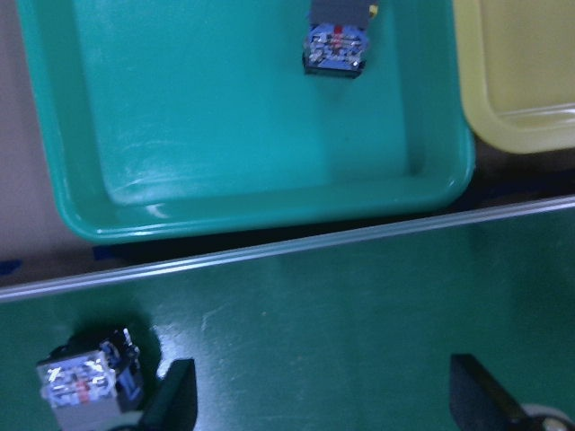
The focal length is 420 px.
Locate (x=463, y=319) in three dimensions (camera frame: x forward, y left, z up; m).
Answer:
(0.214, -0.089, -0.053)

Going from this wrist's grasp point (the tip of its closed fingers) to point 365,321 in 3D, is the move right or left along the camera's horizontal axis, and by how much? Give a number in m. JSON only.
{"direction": "right", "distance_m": 0.027}

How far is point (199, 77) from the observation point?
0.860 feet

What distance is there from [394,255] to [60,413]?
18.2cm

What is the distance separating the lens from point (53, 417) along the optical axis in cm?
22.6

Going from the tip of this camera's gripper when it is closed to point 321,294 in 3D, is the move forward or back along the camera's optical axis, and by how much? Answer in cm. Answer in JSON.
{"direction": "forward", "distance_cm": 5.4}

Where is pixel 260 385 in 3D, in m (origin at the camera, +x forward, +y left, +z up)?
(0.221, 0.015, -0.090)

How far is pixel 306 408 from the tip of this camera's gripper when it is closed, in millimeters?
76

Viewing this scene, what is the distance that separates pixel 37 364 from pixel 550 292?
25.7 centimetres

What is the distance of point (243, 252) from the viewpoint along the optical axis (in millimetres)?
216

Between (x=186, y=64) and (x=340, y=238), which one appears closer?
(x=340, y=238)

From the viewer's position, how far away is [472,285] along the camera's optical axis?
211mm

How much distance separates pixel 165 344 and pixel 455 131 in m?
0.201

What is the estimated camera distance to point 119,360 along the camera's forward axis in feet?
0.678

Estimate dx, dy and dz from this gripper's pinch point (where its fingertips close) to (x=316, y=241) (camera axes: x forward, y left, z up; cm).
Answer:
(5.2, -0.2, 4.4)

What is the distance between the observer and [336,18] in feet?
0.740

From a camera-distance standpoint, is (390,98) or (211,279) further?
(390,98)

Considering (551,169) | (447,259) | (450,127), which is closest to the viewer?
(447,259)

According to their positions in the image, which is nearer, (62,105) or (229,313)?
(229,313)

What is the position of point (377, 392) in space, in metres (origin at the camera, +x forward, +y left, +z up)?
(0.220, -0.046, -0.093)

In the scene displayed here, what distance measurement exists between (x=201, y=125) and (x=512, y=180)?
20.4 cm

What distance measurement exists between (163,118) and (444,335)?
0.685 ft

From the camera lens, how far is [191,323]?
0.217 m

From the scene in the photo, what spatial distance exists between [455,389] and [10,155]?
0.968ft

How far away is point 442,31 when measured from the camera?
0.783 feet

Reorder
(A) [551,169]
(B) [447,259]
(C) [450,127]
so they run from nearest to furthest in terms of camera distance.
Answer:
(B) [447,259], (C) [450,127], (A) [551,169]

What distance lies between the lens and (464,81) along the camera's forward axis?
23.4 centimetres
